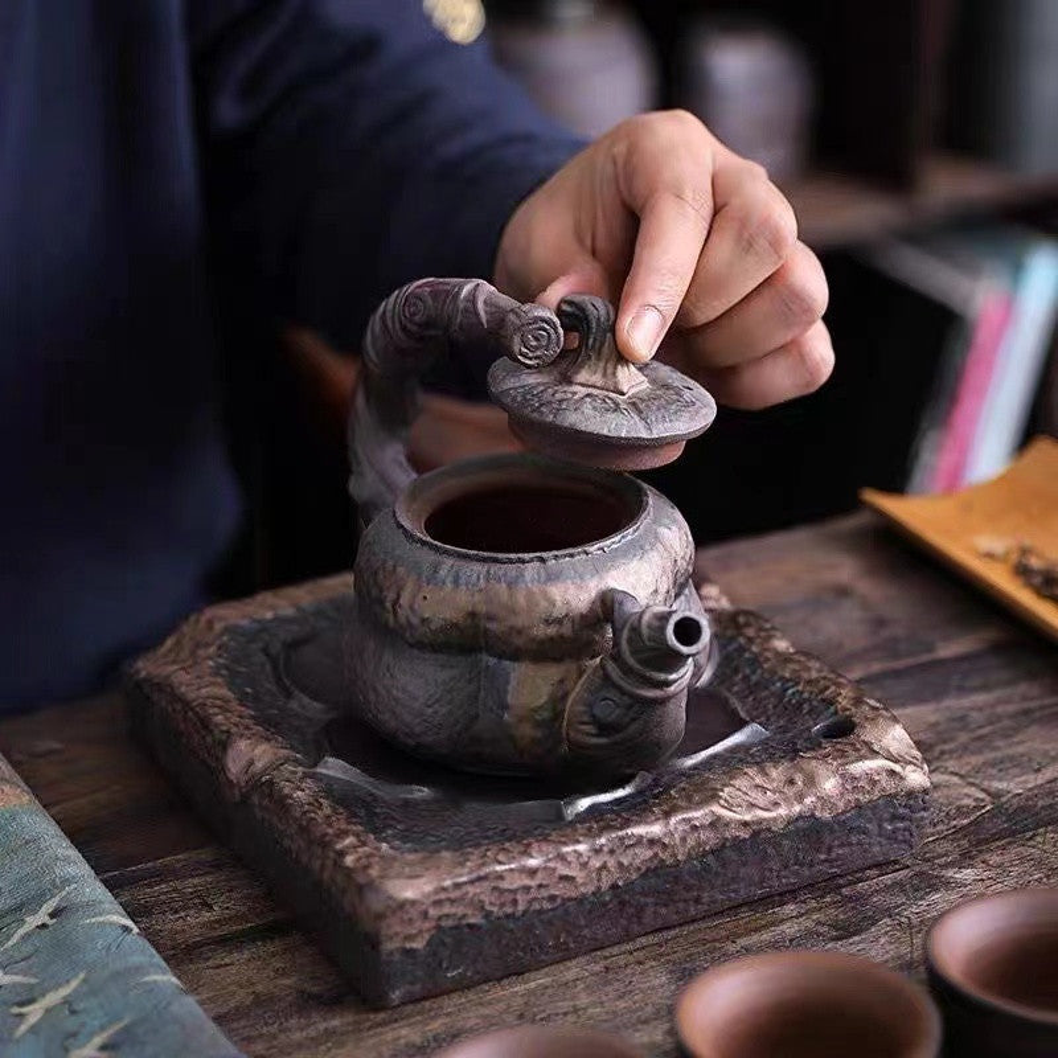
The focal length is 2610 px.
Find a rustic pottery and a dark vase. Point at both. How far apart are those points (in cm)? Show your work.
Rustic pottery: at (519, 689), depth ≈ 74.9 cm
Dark vase: at (749, 91), depth ≈ 148.2 cm
Offset across the image ≈ 32.1 cm
Depth offset = 148.2 - 74.9 = 73.3 cm
Total distance = √(offset across the image² + depth offset²) = √(32.1² + 73.3²) = 80.0 cm
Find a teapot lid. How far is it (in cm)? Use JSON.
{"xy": [599, 398], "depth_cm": 75.7}
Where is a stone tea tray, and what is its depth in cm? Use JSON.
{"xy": [512, 840], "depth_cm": 73.6}
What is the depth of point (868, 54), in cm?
151.7
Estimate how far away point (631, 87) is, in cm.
143.1
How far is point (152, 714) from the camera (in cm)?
83.6
